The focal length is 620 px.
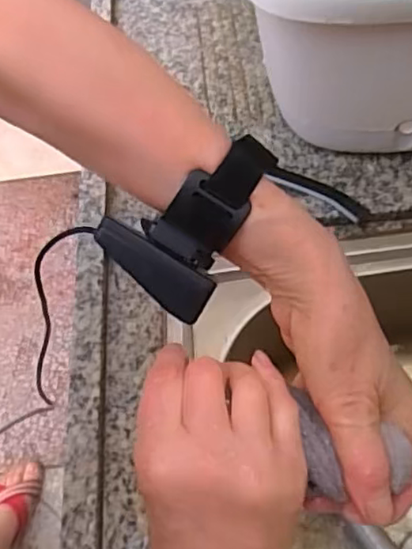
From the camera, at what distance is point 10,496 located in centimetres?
125.3

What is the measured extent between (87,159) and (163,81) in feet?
0.170

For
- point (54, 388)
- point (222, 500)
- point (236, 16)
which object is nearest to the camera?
point (222, 500)

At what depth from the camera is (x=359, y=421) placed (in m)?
0.319

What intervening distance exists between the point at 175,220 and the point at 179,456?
11.2 centimetres

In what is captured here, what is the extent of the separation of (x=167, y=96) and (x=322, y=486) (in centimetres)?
21.4

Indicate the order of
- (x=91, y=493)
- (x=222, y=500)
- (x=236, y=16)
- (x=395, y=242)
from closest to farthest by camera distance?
(x=222, y=500) < (x=91, y=493) < (x=395, y=242) < (x=236, y=16)

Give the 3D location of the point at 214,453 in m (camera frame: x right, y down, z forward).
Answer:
(0.005, 0.079, 0.294)

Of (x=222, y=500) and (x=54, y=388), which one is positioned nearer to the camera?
(x=222, y=500)

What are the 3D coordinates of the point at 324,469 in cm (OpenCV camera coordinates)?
(6.3, 9.9, 33.3)

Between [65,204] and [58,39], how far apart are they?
4.605 feet

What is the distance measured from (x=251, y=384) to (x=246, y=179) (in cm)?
10.2

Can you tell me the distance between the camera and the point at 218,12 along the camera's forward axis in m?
0.761

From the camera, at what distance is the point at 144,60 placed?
11.44 inches

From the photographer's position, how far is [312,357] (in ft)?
1.052

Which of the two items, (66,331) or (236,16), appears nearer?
(236,16)

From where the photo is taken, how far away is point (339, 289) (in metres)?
0.309

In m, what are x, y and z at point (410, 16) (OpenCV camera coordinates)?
(0.149, -0.187, 0.421)

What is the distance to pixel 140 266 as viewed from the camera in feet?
1.108

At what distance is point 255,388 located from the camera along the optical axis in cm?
31.7

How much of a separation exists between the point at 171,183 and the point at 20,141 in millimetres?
1636

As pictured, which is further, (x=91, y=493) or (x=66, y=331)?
(x=66, y=331)

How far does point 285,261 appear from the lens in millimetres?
311
